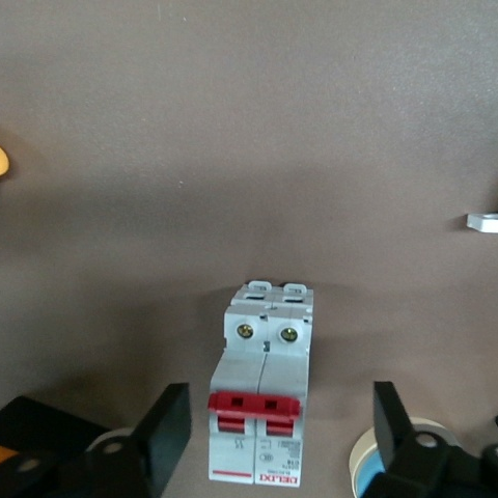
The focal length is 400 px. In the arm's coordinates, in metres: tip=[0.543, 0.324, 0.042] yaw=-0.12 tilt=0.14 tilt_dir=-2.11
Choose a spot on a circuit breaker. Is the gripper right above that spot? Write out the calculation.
Circuit breaker: pixel (260, 390)
Where the gripper would land: (281, 396)
Error right in the image: about -0.005 m
Error up in the image: about 0.014 m
Image right, in the arm's axes = (cos(yaw), sin(yaw)) = (cos(-0.12), sin(-0.12)) = (0.993, -0.120)
Image up, in the arm's axes = (-sin(yaw), cos(yaw)) = (0.120, 0.993)
Move = error right * image right + error up * image up = -0.005 * (0.993, -0.120) + 0.014 * (0.120, 0.993) = (-0.003, 0.015) m
Goal = tip + move = (0.543, 0.324) + (-0.003, 0.015) = (0.540, 0.339) m
Length of the move = sqrt((-0.003)^2 + 0.015^2) = 0.015 m
Lined up (within 0.02 m)? 0.015 < 0.02, so yes
